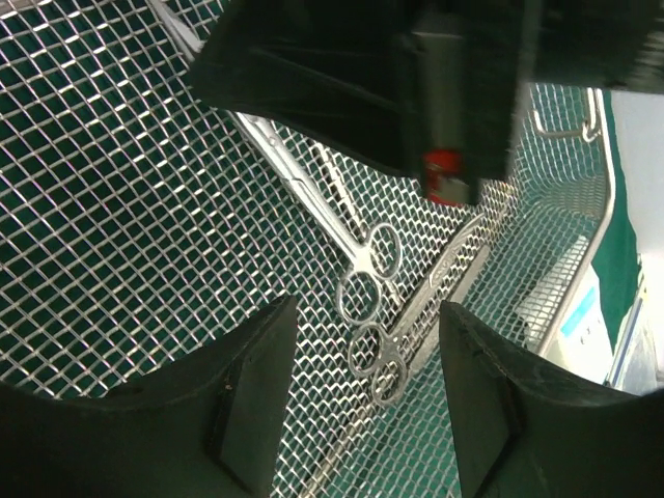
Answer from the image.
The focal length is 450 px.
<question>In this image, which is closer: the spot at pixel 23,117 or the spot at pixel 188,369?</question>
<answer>spot at pixel 188,369</answer>
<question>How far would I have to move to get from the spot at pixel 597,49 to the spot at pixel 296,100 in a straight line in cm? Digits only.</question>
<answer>8.6</answer>
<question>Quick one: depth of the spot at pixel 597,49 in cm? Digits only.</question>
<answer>7.0</answer>
